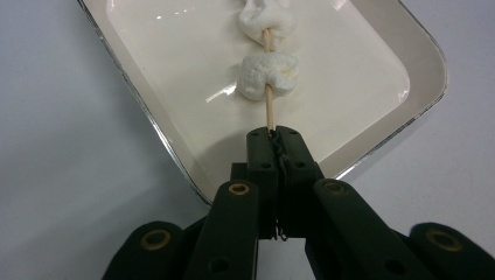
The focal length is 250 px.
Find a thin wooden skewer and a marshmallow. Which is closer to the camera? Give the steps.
Thin wooden skewer: pixel (266, 33), depth ≈ 11.8 cm
Marshmallow: pixel (270, 68), depth ≈ 9.6 cm
Compare the depths: 9.6 < 11.8
Closer: marshmallow
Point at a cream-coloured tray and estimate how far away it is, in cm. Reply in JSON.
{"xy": [371, 83], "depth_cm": 14.4}
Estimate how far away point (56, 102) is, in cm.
11.2
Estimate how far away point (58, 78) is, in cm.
11.6
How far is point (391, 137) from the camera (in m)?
0.137
